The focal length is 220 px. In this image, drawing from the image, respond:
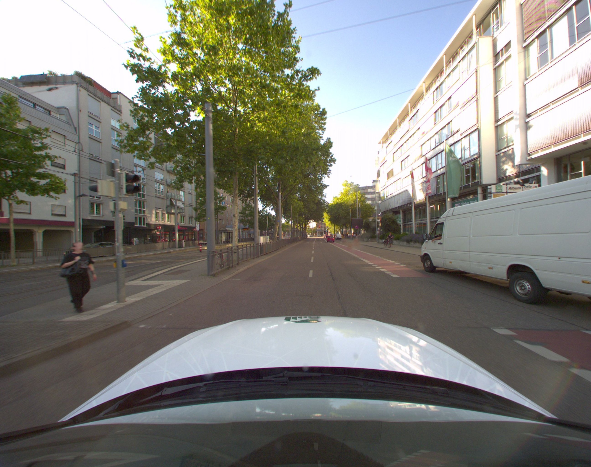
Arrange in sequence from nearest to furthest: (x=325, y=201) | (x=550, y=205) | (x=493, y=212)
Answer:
(x=550, y=205), (x=493, y=212), (x=325, y=201)

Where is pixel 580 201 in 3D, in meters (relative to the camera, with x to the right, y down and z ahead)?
(5.07, -0.54, 3.99)

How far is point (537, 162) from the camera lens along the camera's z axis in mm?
18716

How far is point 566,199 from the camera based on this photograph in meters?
4.23

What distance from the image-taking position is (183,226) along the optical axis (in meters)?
50.6

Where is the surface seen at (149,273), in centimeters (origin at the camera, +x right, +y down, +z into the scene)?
(-644, 174, 951)

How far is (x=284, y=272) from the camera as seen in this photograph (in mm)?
8917

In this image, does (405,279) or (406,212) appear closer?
(405,279)

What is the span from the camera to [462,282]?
6.87 m

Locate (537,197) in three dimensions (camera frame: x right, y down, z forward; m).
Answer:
(5.16, -0.75, 4.80)

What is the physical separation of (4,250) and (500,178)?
194 feet

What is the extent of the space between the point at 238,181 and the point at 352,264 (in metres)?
7.44

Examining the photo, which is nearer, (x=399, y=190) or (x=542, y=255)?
(x=542, y=255)

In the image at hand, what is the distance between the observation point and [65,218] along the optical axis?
26117 mm

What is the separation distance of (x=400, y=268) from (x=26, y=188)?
66.3ft

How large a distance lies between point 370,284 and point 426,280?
2097mm

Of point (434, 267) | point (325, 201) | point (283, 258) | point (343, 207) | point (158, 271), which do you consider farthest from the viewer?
point (343, 207)

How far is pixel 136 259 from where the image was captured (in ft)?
57.8

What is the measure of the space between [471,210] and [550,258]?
2635 millimetres

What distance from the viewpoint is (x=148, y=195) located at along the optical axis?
39.6 meters

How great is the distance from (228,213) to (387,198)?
52.8 meters

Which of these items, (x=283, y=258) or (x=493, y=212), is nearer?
(x=493, y=212)

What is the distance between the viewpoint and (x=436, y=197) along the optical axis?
109ft
